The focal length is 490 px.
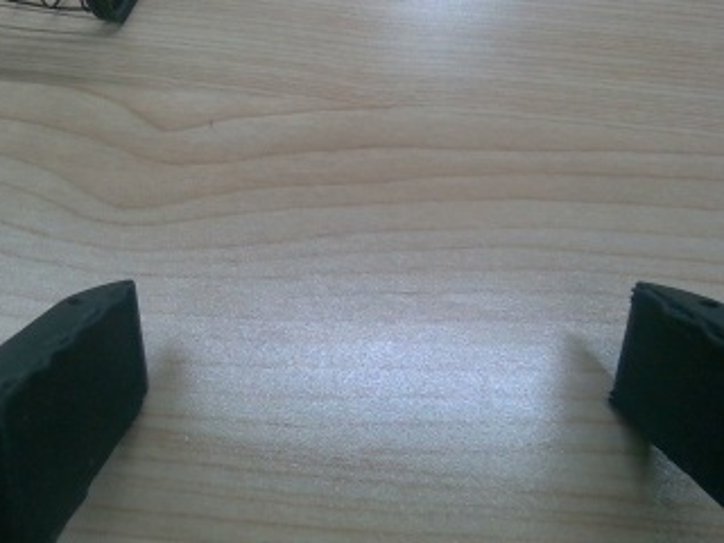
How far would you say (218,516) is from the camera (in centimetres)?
8.7

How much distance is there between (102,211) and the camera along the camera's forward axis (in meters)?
0.114

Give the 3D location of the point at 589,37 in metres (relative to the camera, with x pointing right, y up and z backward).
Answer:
(0.067, 0.069, -0.147)

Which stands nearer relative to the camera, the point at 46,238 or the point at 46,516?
the point at 46,516

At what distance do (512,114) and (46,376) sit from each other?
4.79 inches

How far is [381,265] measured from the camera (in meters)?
0.111

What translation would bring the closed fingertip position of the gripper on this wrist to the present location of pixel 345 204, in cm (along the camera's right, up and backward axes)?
(-0.7, 2.2, -0.5)

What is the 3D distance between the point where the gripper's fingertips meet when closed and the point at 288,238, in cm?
2.4

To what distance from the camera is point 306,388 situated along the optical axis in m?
0.098

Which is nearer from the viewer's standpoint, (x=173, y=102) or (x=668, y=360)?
(x=668, y=360)

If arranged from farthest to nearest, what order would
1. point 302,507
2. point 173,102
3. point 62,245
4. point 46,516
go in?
1. point 173,102
2. point 62,245
3. point 302,507
4. point 46,516

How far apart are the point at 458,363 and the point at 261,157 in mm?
69

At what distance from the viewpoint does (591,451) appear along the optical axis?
9.6cm

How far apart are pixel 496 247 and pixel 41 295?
0.102 metres

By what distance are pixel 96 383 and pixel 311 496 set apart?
44 mm

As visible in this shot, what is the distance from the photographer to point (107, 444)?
7.3cm

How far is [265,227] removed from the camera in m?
0.114

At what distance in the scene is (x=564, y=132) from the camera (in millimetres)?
131

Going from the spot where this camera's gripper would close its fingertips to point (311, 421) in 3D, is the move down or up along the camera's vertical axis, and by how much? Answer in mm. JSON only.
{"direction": "down", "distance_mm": 23}

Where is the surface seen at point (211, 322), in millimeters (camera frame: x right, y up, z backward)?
(-32, -11, -104)

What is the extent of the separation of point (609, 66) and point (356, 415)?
0.121 m

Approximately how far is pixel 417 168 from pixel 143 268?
0.069 metres

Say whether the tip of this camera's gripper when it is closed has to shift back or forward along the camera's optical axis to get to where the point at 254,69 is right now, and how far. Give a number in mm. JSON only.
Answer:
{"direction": "forward", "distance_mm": 24}

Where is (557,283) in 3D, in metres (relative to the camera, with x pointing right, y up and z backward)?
(0.043, -0.003, -0.112)

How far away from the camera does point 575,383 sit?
0.102 meters

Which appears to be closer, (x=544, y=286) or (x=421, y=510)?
(x=421, y=510)

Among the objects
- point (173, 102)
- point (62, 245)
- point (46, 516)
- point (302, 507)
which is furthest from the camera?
point (173, 102)
